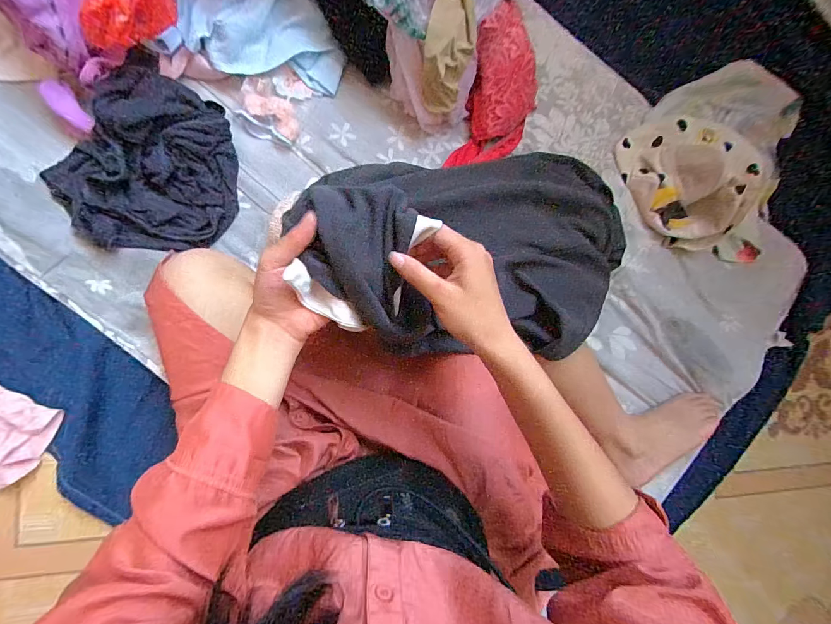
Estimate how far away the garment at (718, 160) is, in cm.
68.9
